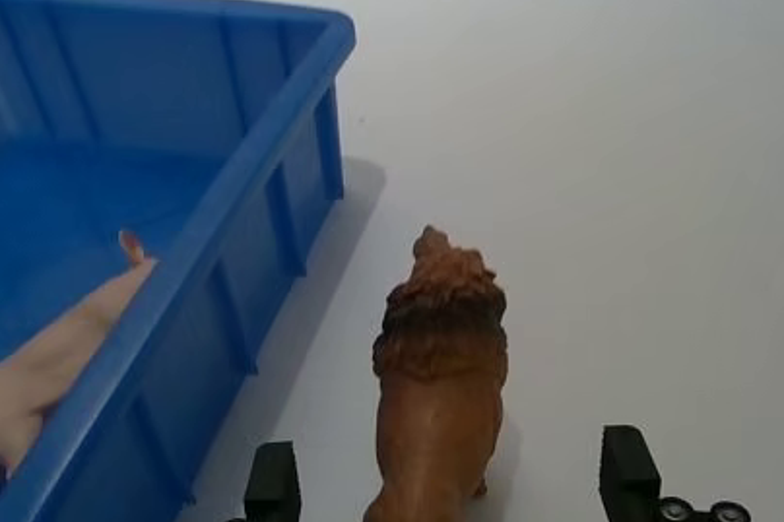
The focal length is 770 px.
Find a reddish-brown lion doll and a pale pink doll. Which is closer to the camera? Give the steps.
Reddish-brown lion doll: pixel (435, 400), depth ≈ 17.9 cm
Pale pink doll: pixel (53, 367), depth ≈ 21.4 cm
Comparison: 17.9 < 21.4
Closer: reddish-brown lion doll
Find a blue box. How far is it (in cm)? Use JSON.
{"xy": [103, 0], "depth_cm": 29.6}
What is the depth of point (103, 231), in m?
0.300
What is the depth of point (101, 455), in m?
0.165
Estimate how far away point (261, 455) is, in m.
0.169
